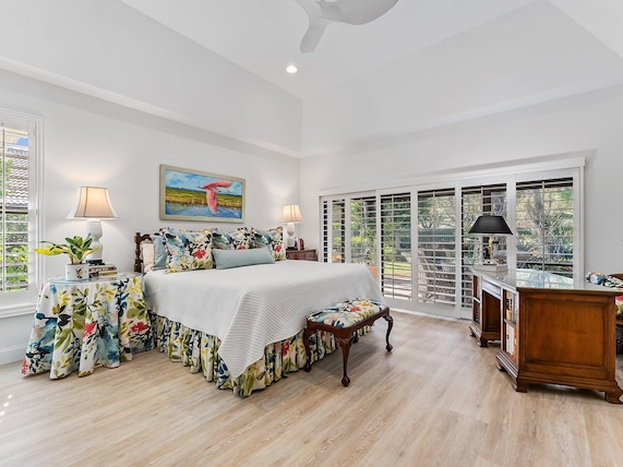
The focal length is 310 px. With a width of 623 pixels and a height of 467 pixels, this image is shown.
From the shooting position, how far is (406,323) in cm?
385

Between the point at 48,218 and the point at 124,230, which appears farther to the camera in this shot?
the point at 124,230

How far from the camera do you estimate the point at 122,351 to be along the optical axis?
2761mm

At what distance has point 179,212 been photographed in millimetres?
3928

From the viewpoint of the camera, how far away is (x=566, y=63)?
2964 mm

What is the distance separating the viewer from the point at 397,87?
13.2ft

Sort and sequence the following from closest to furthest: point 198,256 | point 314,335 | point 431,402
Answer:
1. point 431,402
2. point 314,335
3. point 198,256

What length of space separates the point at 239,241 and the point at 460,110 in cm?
310

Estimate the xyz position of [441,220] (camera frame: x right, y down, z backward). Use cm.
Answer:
(174, -17, -407)

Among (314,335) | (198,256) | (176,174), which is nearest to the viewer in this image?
(314,335)

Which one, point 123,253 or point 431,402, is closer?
point 431,402

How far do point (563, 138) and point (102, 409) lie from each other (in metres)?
4.78

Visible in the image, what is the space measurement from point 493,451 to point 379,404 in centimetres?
68

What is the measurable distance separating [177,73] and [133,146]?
966 mm

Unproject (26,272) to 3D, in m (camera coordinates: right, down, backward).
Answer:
(-2.56, 0.35, -2.81)

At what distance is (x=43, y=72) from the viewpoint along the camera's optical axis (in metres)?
2.73

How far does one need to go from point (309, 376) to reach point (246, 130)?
11.0ft

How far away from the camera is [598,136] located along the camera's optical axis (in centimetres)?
310

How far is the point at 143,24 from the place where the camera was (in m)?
3.15

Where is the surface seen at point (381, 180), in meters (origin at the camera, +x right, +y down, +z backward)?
(1.05, -0.79, -4.58)

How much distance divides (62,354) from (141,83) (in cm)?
266

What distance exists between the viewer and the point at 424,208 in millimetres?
4200

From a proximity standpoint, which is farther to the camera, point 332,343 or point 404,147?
point 404,147
